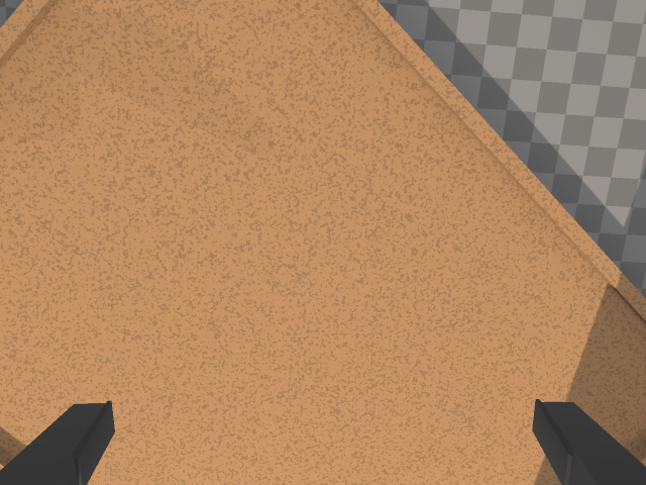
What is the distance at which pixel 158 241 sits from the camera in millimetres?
218

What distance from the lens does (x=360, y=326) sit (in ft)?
0.757

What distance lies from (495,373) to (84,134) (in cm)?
16.9

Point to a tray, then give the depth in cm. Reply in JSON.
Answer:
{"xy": [255, 260], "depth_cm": 22.1}

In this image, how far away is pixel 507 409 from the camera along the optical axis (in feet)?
0.801

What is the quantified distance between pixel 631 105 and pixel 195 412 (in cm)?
18.9

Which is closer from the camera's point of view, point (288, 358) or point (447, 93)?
point (447, 93)

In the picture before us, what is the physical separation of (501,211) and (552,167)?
0.023m

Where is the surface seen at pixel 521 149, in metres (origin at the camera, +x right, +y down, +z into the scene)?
(0.068, -0.032, 0.218)

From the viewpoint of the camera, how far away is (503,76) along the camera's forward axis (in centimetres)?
21.0

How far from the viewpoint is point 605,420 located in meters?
0.248

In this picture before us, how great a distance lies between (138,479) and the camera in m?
0.245

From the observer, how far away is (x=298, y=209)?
0.711ft

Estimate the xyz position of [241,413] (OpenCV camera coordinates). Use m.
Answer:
(-0.031, 0.065, 0.239)

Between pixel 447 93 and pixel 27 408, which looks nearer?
pixel 447 93

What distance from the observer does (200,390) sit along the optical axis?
0.235 m

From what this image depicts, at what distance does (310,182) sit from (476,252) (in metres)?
0.064
